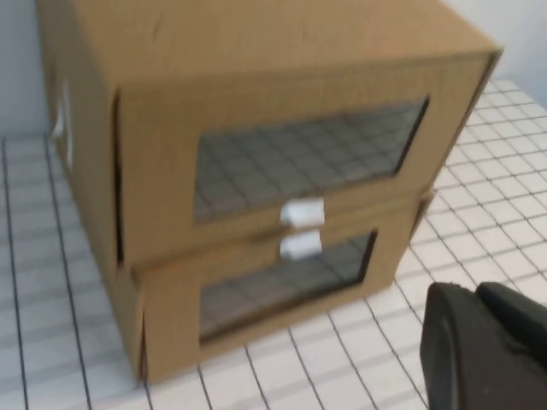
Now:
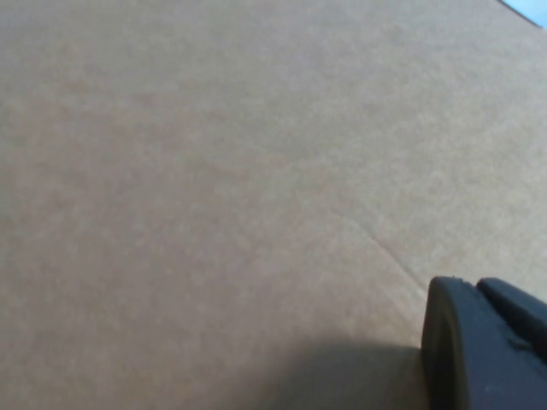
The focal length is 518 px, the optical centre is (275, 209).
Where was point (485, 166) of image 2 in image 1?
out of view
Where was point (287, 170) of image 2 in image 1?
out of view
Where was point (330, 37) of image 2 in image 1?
out of view
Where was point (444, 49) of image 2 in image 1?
out of view
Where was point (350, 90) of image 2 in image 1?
out of view
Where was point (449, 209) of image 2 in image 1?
out of view
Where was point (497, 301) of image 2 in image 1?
on the gripper
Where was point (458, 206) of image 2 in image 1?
out of view
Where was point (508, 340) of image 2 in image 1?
on the gripper
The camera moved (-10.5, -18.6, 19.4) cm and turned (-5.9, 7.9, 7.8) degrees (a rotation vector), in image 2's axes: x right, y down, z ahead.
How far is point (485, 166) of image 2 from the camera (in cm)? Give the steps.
Same point in image 1: out of view, so can't triangulate
Depth by eye ≈ 16.3 cm
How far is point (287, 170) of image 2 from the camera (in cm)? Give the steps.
Same point in image 1: out of view, so can't triangulate
Depth by eye ≈ 14.4 cm
